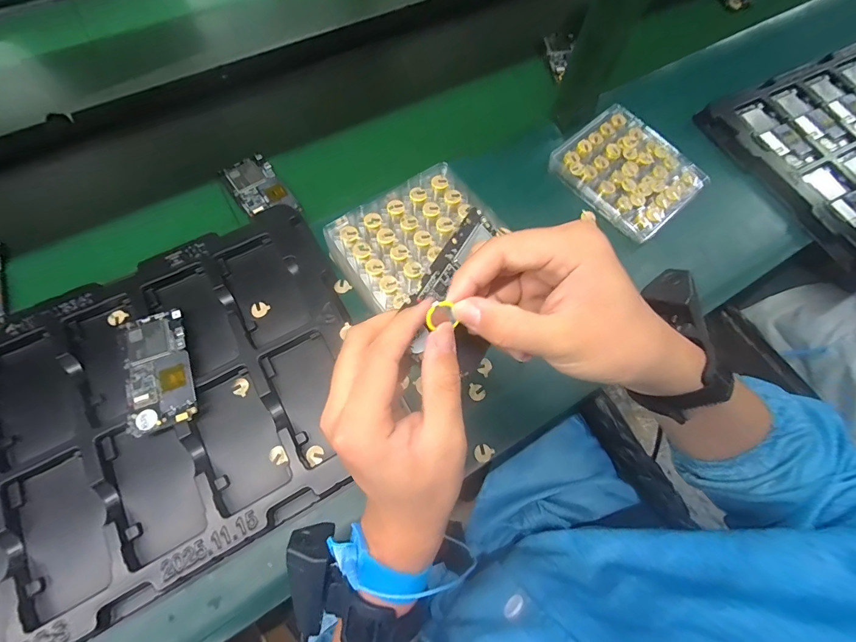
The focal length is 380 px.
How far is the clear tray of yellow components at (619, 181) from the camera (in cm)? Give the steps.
Edge pixels: (580, 129), (673, 216)
Actual span ~ 17.5 cm
Span in the image = sqrt((673 - 580)**2 + (216 - 129)**2) = 127 px
Depth = focal length * actual span / span in the image = 380 * 17.5 / 127 = 52.4 cm
